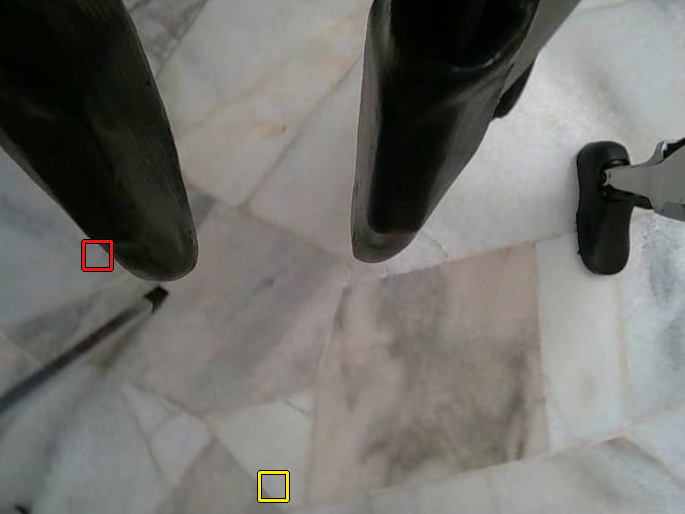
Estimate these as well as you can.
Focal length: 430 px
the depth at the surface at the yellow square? 64.3cm
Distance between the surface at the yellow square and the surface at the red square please 44.1cm
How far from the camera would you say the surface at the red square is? 66.3cm
